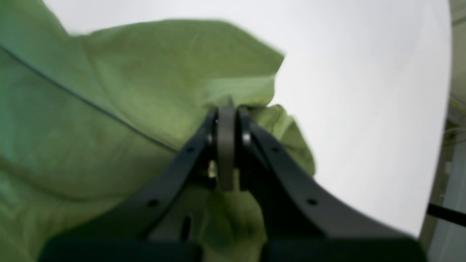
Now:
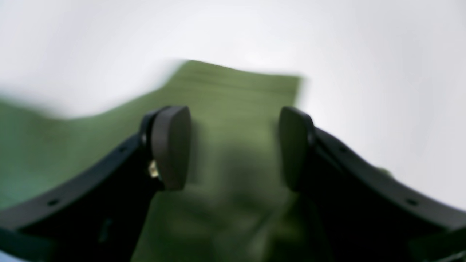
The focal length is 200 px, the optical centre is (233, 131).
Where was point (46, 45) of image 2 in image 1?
out of view
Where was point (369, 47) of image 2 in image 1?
[313, 58]
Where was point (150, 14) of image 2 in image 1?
out of view
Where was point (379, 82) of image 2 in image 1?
[315, 84]
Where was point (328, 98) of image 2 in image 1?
[281, 88]
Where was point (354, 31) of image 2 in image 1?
[305, 44]
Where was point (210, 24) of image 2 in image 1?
[202, 10]
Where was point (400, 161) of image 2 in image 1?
[319, 138]
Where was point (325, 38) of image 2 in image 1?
[286, 45]
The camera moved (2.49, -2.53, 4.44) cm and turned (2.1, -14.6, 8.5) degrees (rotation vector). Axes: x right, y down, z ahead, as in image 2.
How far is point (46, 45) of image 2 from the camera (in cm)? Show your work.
Match in image 1: out of view, so can't triangulate
Estimated depth ≈ 19.9 cm
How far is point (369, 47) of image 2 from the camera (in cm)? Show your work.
Match in image 1: (313, 58)
Lens distortion: small
Corrected for the turn = (313, 58) rotated by (-2.1, 14.6, -8.5) degrees = (365, 40)
Parallax in y = 40 − 47 = -7 px, too small to triangulate
Estimated depth ≈ 16.7 cm
